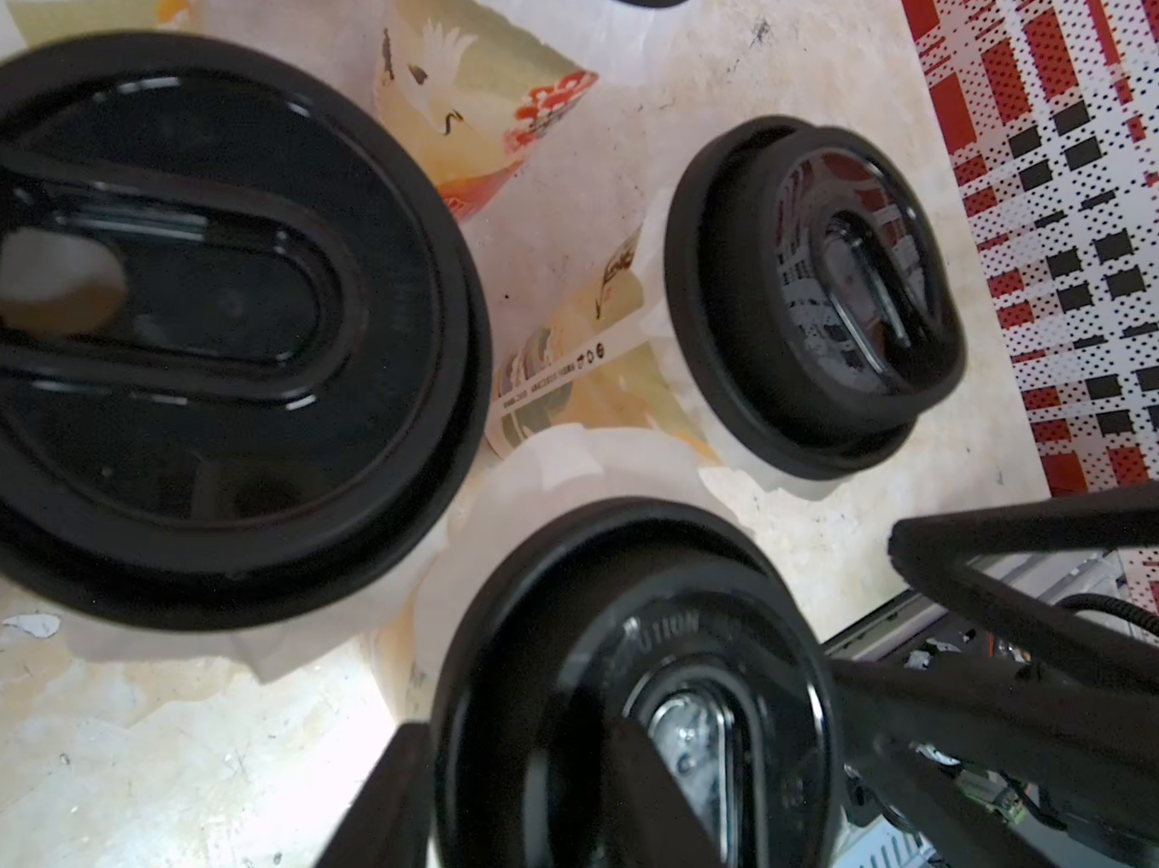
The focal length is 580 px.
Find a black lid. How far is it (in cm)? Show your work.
Pixel: (199, 457)
Edges: (142, 624), (199, 38)
Apparent span = sqrt((199 - 142)^2 + (624 - 38)^2) = 589 px
Physical span ≈ 7.8 cm
Depth = focal length * physical span / apparent span = 580 * 7.8 / 589 = 7.7 cm
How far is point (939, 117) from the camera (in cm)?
58.4
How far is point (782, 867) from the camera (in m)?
0.107
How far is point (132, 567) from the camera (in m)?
0.074
